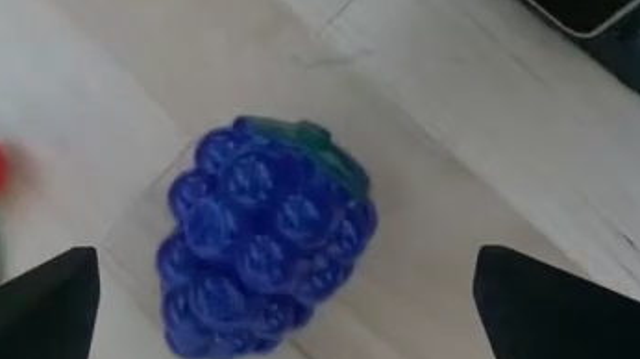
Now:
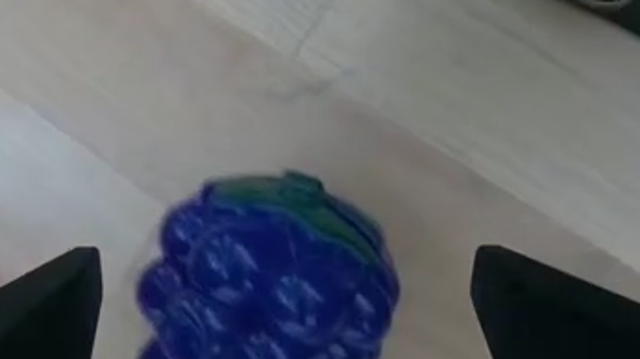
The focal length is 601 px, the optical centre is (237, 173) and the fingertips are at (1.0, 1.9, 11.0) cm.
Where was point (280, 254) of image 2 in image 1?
[291, 178]
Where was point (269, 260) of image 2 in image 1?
[282, 181]
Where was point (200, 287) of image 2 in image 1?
[225, 193]
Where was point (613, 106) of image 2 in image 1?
[571, 119]
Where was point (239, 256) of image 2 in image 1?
[259, 174]
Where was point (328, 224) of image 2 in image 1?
[331, 164]
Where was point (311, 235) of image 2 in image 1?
[318, 169]
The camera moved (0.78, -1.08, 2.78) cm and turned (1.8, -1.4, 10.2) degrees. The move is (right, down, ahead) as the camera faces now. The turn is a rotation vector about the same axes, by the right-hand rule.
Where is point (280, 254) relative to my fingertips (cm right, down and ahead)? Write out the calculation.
Same point in image 1: (291, 178)
Lens distortion: small
Without the rotation = (291, 178) rotated by (-1.8, 1.4, -10.2) degrees = (308, 186)
Shift in y = 186 - 254 = -68 px
Pixels from centre = 186 - 173 = 13 px
Depth = (focal length * move down - pixels from centre * move ahead) / shift = (601 * (-1.08) - 13 * 2.78) / (-68) = (-649.08 - 36.14) / (-68) = -685.22 / (-68) = 10.1 cm
Right of the camera = (x - centre x) * depth / focal length = (280 - 237) * 10.1 / 601 = 0.7 cm
Down from the camera = (y - centre y) * depth / focal length = (254 - 173) * 10.1 / 601 = 1.4 cm
Offset = (right, down, depth) - fingertips = (0.7, 1.4, 10.1) - (1.0, 1.9, 11.0) = (-0.3, -0.5, -0.9) cm
Would the fingertips close on that exact spot? yes
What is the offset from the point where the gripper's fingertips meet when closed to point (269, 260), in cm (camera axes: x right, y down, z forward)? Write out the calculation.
Same point in image 1: (282, 181)
Lens distortion: small
Without the rotation = (282, 181) rotated by (-1.8, 1.4, -10.2) degrees = (299, 190)
Shift in y = 190 - 260 = -70 px
Pixels from centre = 190 - 173 = 17 px
Depth = (focal length * move down - pixels from centre * move ahead) / shift = (601 * (-1.08) - 17 * 2.78) / (-70) = (-649.08 - 47.26) / (-70) = -696.34 / (-70) = 9.9 cm
Right of the camera = (x - centre x) * depth / focal length = (269 - 237) * 9.9 / 601 = 0.5 cm
Down from the camera = (y - centre y) * depth / focal length = (260 - 173) * 9.9 / 601 = 1.4 cm
Offset = (right, down, depth) - fingertips = (0.5, 1.4, 9.9) - (1.0, 1.9, 11.0) = (-0.5, -0.5, -1.1) cm
Would the fingertips close on that exact spot? yes
